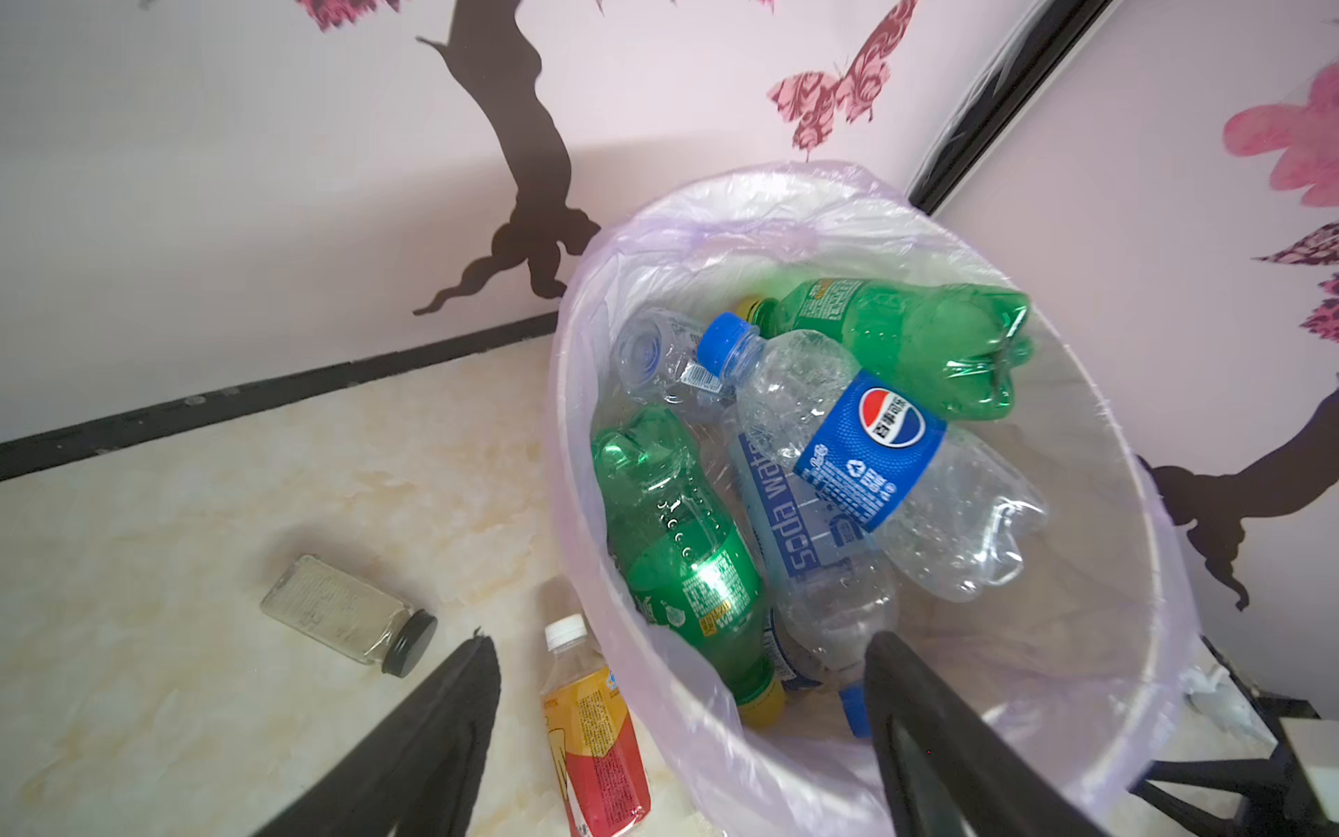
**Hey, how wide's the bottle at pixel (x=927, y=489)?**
5.3 cm

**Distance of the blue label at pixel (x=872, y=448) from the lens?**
19.9 cm

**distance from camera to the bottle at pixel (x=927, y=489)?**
19.6 cm

